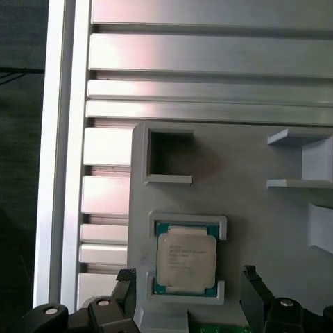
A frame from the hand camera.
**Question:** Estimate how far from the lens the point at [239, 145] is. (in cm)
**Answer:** About 21.2 centimeters.

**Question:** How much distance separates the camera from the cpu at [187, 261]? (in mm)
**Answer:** About 194 millimeters.

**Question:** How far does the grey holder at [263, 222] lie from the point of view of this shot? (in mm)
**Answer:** About 208 millimeters.

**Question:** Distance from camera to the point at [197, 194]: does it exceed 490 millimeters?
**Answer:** No.

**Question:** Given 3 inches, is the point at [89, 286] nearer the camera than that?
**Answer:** No.

